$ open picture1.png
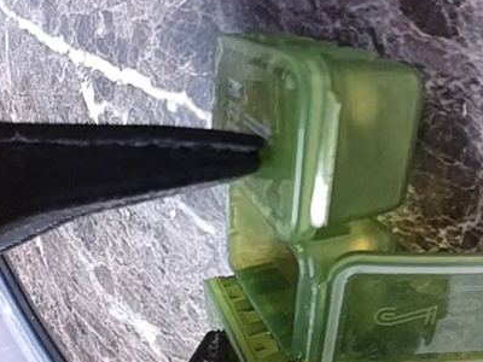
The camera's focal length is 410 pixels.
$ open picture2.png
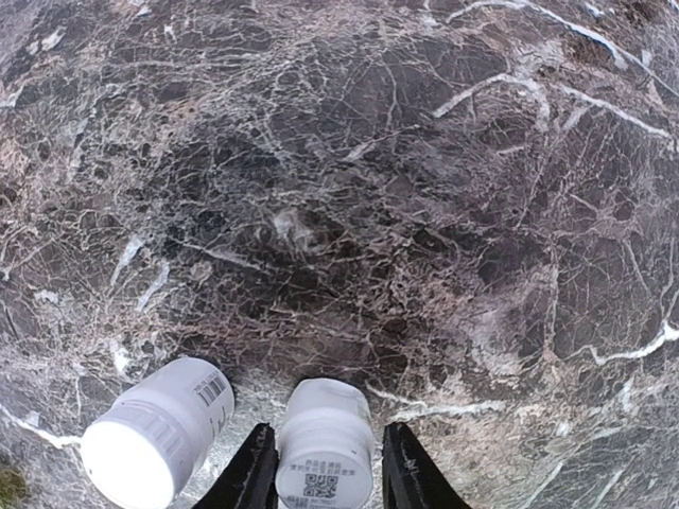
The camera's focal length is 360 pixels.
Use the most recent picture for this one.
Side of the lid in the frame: left.
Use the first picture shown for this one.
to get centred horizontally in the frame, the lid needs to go left.
